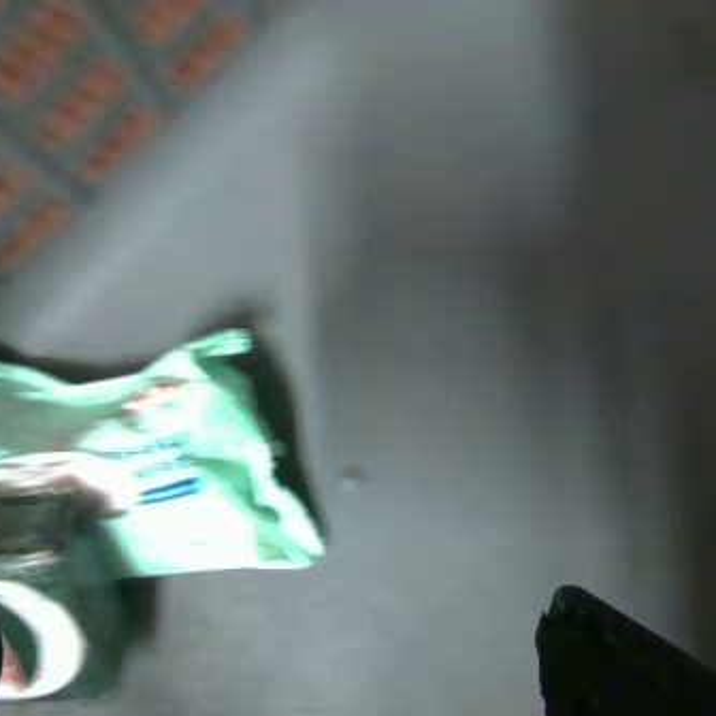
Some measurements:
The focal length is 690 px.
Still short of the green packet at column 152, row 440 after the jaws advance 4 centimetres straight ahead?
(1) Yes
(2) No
(1)
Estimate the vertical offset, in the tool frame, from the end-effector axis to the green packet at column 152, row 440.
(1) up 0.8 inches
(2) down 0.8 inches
(2)
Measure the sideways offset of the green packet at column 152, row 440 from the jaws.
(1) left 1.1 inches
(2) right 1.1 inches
(1)
